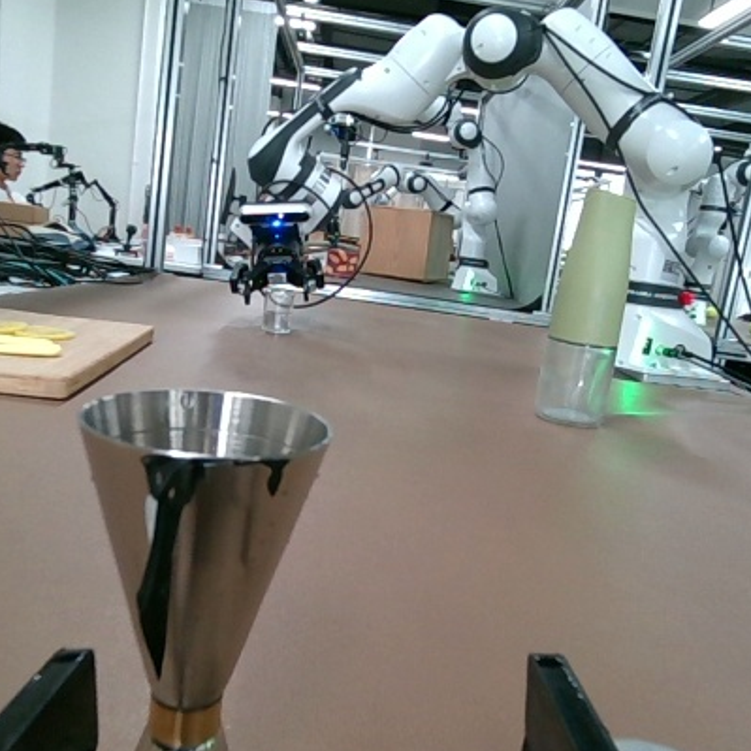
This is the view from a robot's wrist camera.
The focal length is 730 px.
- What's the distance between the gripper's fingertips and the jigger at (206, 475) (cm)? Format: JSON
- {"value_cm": 6.6}
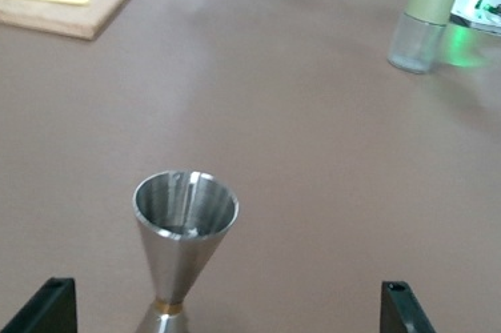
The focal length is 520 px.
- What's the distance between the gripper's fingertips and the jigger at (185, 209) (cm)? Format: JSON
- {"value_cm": 9.4}
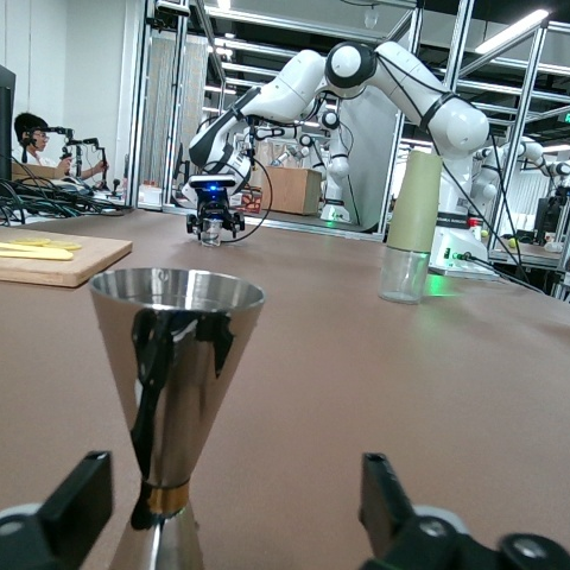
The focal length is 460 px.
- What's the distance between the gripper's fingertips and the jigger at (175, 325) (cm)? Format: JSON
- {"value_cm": 8.2}
